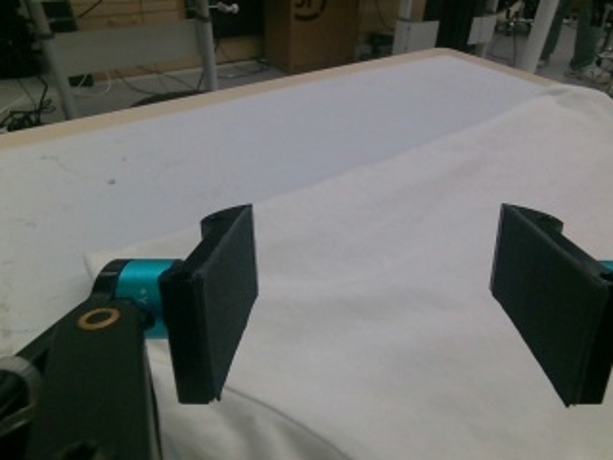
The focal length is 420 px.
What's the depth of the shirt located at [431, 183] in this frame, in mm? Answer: 314
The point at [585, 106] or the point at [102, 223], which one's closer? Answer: point at [102, 223]
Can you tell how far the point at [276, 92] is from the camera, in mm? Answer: 454
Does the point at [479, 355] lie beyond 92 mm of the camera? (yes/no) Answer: Yes
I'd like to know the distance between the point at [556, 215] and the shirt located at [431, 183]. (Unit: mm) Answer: 91
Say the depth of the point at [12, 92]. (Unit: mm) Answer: 1854
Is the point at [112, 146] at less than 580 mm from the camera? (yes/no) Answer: Yes
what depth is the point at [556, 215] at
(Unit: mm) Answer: 283
